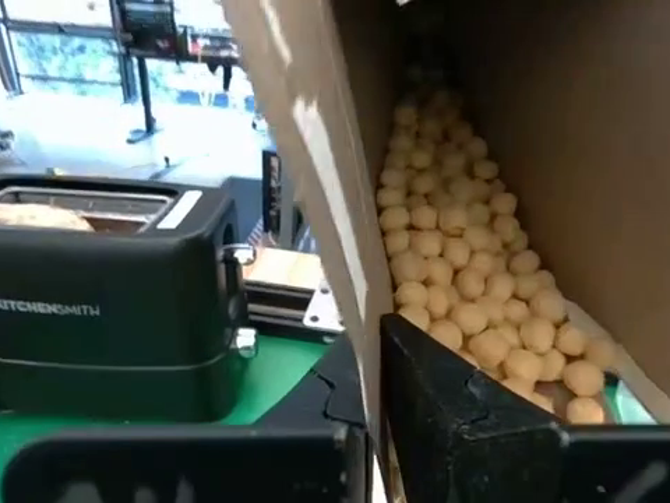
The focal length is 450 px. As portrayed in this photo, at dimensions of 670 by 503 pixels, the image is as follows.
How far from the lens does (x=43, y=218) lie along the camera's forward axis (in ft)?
1.05

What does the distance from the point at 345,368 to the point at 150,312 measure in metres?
0.27

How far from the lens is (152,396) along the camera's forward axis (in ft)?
1.12

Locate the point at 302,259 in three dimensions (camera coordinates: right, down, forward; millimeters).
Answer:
(-44, 10, 608)

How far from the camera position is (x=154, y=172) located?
319.1cm

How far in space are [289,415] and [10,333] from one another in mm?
342

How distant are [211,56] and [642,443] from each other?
4.00 m

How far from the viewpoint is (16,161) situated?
3204 mm

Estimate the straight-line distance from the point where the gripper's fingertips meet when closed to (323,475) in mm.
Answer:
75

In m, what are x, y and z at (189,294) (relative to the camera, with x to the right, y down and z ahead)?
(-0.100, 0.029, 0.310)

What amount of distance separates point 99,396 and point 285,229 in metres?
1.78

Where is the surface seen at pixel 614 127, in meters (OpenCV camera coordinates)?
(0.084, -0.037, 0.135)

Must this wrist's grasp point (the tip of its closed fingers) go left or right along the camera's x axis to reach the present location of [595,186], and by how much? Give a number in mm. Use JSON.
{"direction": "right", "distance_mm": 73}

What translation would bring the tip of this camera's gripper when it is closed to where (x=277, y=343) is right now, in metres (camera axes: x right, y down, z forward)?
(-0.069, 0.072, 0.348)

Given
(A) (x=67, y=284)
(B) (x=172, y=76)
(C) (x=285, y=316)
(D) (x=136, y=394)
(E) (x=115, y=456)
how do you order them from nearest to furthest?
(E) (x=115, y=456)
(A) (x=67, y=284)
(D) (x=136, y=394)
(C) (x=285, y=316)
(B) (x=172, y=76)

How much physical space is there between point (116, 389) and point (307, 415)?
0.33m

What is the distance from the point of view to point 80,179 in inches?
14.99

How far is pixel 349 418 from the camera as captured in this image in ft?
0.19

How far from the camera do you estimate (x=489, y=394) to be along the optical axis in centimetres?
6.6

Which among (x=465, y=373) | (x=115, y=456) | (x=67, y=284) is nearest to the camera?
(x=115, y=456)

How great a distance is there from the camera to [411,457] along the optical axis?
0.08 metres

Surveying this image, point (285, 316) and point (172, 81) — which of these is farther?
point (172, 81)

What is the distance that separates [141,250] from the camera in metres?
0.29

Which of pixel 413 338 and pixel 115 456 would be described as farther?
pixel 413 338

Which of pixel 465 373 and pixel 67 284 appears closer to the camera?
pixel 465 373

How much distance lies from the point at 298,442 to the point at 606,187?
14.2cm

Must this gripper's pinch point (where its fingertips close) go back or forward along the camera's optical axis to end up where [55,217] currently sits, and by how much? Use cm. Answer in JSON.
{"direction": "forward", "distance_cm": 21.3}
